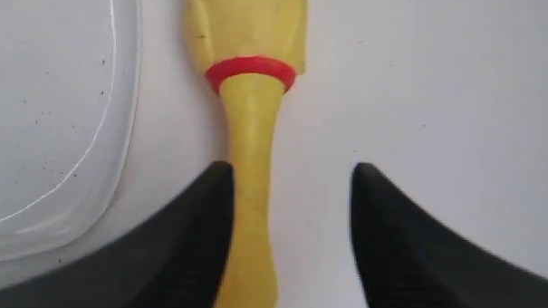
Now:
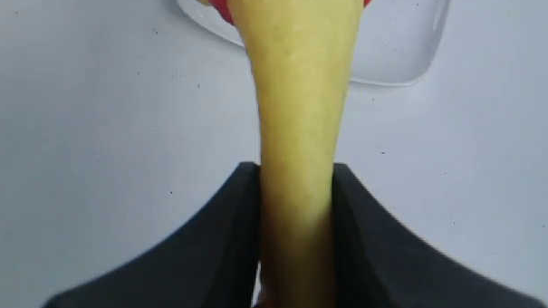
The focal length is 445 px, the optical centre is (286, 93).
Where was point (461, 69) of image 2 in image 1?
[183, 158]
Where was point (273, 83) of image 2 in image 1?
moved
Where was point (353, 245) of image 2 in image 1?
on the gripper
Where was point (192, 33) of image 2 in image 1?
out of view
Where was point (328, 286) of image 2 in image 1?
on the gripper
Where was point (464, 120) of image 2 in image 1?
hidden
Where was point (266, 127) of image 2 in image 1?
moved
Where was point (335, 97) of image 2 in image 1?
moved
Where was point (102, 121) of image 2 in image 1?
out of view
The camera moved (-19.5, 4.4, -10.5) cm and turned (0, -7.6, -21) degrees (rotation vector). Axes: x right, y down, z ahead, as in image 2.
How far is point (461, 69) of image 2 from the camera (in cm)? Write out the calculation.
In image 1: (183, 158)
Lens distortion: small
Without the rotation = (183, 158) rotated by (0, 7.6, 21) degrees = (227, 127)
Parallax in x = 227 - 461 = -234 px
Pixels from centre = 227 - 286 = -59 px
Depth = (focal length * move right - pixels from centre * move ahead) / parallax = (445 * (-19.5) - (-59) * (-10.5)) / (-234) = (-8677.5 - 619.5) / (-234) = -9297 / (-234) = 39.7 cm
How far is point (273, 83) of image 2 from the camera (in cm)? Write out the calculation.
In image 1: it moved, so can't triangulate
Estimated depth ≈ 10.7 cm
